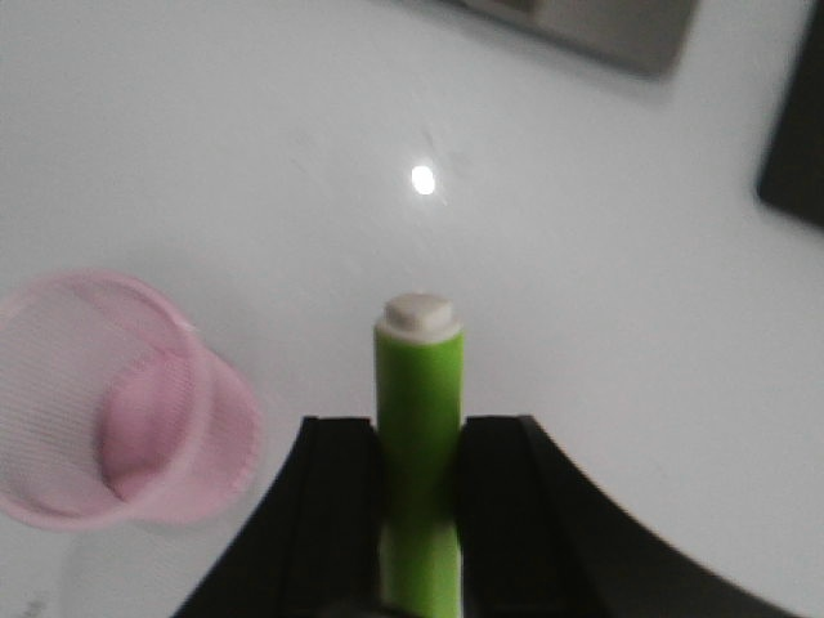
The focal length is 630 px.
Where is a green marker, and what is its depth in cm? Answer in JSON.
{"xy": [419, 334], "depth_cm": 10.5}
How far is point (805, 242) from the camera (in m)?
0.344
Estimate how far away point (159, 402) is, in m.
0.308
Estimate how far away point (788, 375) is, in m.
0.321
